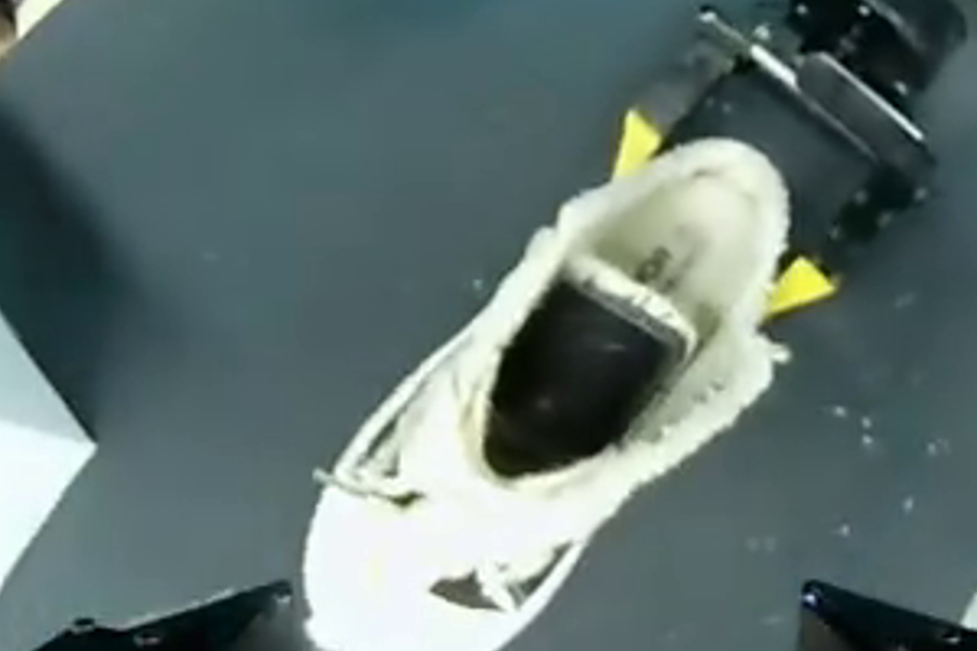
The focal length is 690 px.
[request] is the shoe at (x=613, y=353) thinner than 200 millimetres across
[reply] Yep.
